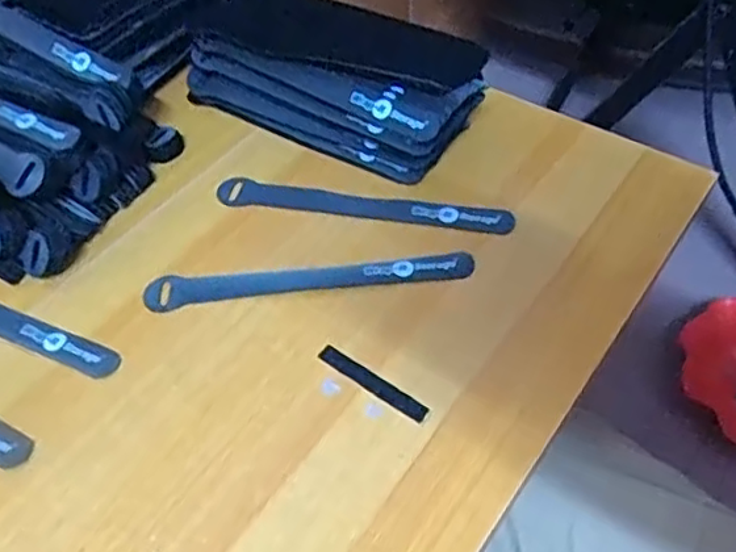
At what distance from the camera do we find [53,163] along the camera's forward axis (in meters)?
0.466

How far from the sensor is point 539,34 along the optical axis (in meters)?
1.350

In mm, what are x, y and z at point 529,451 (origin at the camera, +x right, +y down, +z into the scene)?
(82, 89, 374)

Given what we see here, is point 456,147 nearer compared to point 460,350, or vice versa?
point 460,350

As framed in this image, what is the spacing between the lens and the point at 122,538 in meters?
0.362

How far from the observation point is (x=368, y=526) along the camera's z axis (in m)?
0.357

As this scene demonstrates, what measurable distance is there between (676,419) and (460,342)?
0.612 meters

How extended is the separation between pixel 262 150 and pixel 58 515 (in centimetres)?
27.8

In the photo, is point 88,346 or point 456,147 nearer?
point 88,346

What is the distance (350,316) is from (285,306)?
0.131 feet

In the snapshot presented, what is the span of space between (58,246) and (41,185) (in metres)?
0.039

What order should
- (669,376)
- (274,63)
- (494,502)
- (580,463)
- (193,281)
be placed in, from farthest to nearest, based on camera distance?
(669,376) > (274,63) > (193,281) > (580,463) > (494,502)

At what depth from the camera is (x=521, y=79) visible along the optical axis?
141.0 cm

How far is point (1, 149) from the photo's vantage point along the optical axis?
1.538 ft

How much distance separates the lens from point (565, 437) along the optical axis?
428 millimetres

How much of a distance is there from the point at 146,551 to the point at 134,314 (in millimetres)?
145

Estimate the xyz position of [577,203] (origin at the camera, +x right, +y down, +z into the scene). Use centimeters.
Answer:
(14.0, -4.9, 48.9)

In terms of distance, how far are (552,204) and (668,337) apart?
0.565 m

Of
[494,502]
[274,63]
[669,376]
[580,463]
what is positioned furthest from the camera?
[669,376]

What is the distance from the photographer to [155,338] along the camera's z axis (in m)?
0.437

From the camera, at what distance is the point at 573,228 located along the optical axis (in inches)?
18.73

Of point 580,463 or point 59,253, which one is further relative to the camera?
point 59,253

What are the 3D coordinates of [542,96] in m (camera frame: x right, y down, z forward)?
(0.338, -0.348, 1.420)
